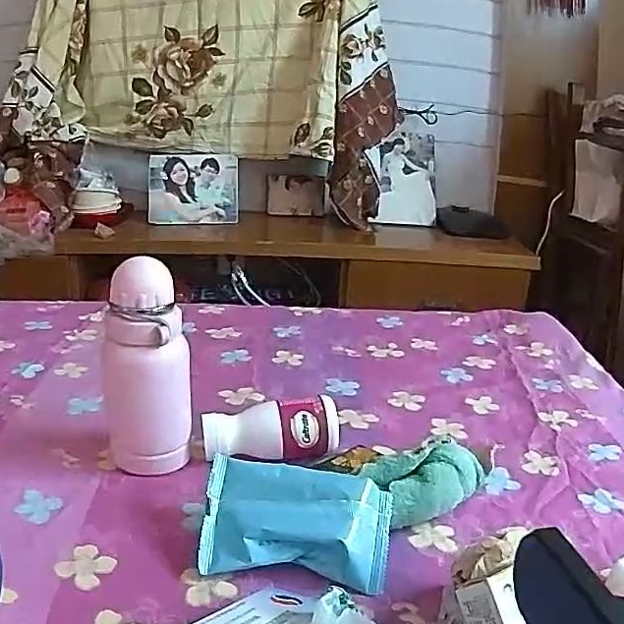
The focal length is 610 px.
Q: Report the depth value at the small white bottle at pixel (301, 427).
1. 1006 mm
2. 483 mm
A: 2. 483 mm
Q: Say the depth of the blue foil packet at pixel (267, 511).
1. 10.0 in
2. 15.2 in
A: 2. 15.2 in
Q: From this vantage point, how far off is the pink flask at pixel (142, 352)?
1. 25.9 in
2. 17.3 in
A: 2. 17.3 in
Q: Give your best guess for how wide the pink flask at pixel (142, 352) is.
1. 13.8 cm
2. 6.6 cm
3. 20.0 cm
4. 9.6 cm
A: 2. 6.6 cm
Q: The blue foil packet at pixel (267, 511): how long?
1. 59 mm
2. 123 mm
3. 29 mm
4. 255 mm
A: 2. 123 mm
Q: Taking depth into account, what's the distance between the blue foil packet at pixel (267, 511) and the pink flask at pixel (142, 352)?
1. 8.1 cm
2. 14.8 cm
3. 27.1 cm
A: 2. 14.8 cm
